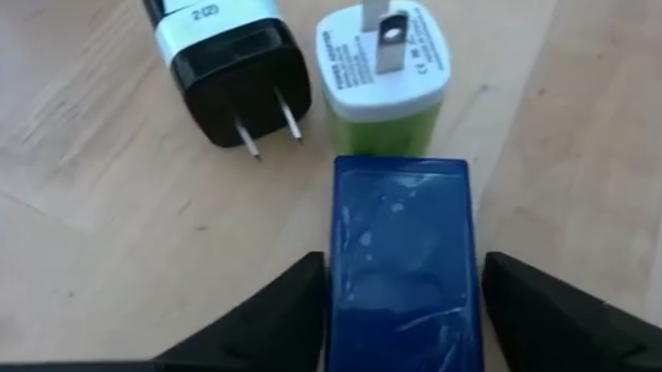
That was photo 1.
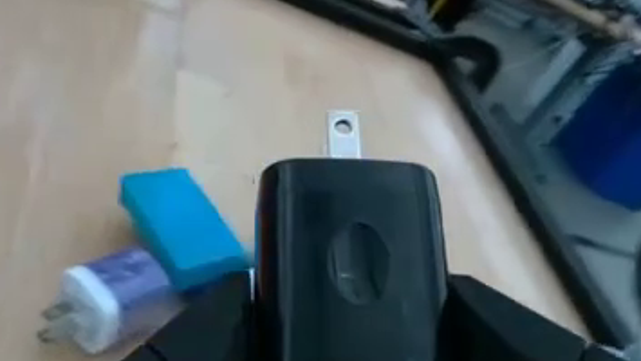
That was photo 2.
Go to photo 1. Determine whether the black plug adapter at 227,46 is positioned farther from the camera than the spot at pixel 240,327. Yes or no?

yes

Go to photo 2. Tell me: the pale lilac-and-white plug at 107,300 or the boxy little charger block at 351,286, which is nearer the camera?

the boxy little charger block

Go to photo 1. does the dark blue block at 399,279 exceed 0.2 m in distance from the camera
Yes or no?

no

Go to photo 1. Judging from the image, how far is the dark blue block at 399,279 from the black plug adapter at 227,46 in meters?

0.063 m

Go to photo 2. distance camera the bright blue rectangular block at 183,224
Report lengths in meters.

0.255 m

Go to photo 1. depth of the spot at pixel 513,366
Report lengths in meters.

0.087 m

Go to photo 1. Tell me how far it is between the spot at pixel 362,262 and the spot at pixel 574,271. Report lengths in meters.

0.050 m

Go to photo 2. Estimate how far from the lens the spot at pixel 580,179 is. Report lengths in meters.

3.068 m

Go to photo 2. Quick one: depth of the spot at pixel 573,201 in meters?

2.867 m

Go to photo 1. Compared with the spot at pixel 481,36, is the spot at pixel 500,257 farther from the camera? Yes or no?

no

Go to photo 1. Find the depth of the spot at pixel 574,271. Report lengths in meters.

0.092 m

